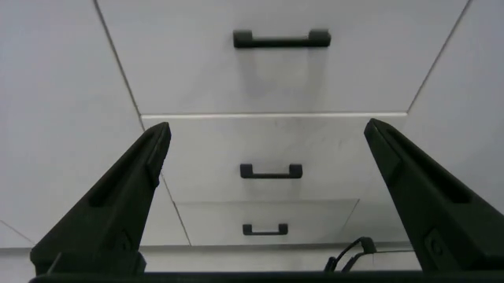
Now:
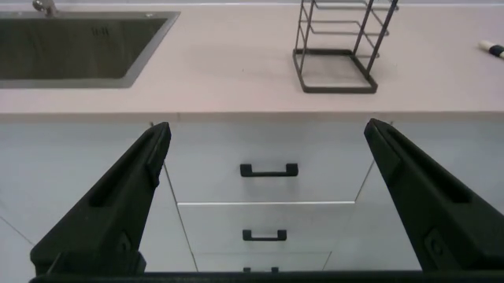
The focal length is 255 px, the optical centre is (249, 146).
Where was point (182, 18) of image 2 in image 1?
out of view
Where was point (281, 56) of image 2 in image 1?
out of view
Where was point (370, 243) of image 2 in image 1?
hidden
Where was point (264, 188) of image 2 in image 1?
[273, 76]
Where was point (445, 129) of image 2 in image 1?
out of view
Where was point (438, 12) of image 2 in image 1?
out of view
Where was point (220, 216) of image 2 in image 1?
[210, 134]
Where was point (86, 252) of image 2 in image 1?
on the gripper
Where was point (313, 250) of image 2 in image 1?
[334, 197]
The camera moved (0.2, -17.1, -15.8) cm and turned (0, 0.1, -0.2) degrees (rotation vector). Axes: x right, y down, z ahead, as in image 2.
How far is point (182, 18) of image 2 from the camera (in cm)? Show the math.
Same point in image 1: out of view, so can't triangulate
Estimated depth ≈ 65.9 cm
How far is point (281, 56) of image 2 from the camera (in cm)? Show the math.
Same point in image 1: out of view, so can't triangulate
Estimated depth ≈ 47.4 cm
